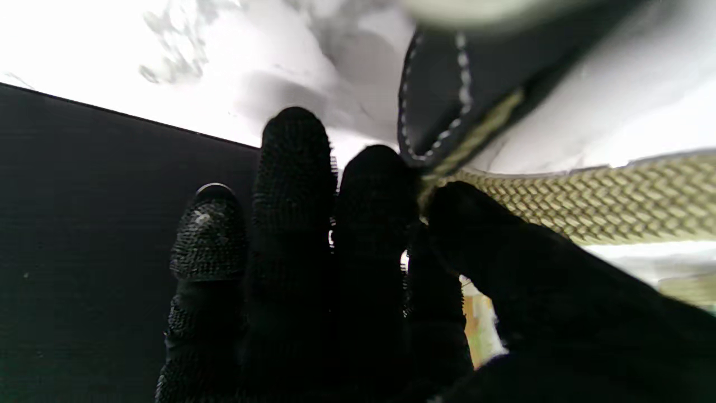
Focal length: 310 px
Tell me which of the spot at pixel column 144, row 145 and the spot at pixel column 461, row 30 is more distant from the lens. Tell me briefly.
The spot at pixel column 144, row 145, I'd say.

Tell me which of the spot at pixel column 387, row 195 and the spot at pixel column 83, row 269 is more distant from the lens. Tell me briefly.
The spot at pixel column 83, row 269, I'd say.

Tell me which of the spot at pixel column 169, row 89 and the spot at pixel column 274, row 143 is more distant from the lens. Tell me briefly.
The spot at pixel column 169, row 89, I'd say.

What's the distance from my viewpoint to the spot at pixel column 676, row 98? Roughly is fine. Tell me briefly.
About 3 in.

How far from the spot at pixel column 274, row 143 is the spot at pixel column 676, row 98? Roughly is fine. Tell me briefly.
Roughly 4 in in a straight line.

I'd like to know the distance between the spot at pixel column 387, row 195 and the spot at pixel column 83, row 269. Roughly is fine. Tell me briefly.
I get 4 in.

